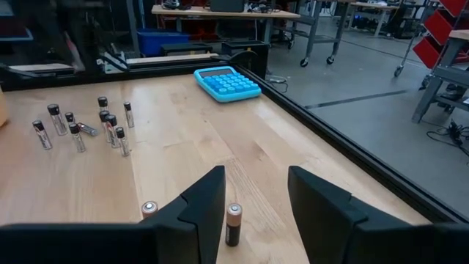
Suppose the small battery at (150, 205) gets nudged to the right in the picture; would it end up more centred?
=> yes
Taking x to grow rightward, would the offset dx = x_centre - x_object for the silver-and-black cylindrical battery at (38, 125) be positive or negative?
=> positive
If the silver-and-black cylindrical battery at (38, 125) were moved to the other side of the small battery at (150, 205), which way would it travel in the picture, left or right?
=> right
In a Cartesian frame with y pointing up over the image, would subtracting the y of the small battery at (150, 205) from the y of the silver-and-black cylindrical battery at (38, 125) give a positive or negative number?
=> positive
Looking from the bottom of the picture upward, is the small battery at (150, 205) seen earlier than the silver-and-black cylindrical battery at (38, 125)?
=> yes
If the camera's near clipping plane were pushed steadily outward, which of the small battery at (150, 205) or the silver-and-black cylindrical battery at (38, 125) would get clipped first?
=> the small battery
